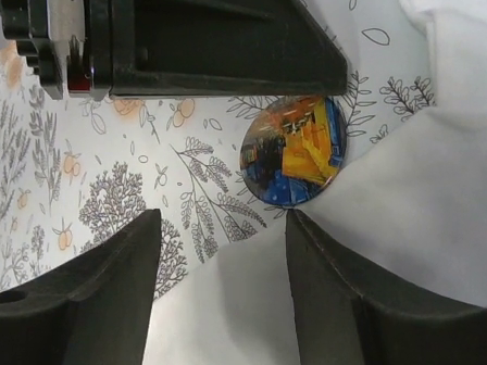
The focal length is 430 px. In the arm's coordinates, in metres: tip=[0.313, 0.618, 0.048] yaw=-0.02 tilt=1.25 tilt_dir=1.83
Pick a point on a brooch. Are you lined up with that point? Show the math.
Brooch: at (294, 150)
Where the gripper would land if lowered vertically: (259, 227)
Offset right in the picture ≈ 0.019 m
Offset up in the picture ≈ 0.025 m
Picture right, in the arm's axes = (cos(yaw), sin(yaw)) = (cos(-0.02), sin(-0.02)) = (1.000, -0.020)
Picture up, in the arm's axes = (-sin(yaw), cos(yaw)) = (0.020, 1.000)
Move = offset right × picture right + offset up × picture up = 0.019 × (1.000, -0.020) + 0.025 × (0.020, 1.000) = (0.019, 0.025) m
Target = tip + move = (0.313, 0.618) + (0.019, 0.025) = (0.332, 0.643) m
Length of the move = √(0.019² + 0.025²) = 0.031 m
Lined up (within 0.02 m)? 0.031 ≥ 0.02, so no
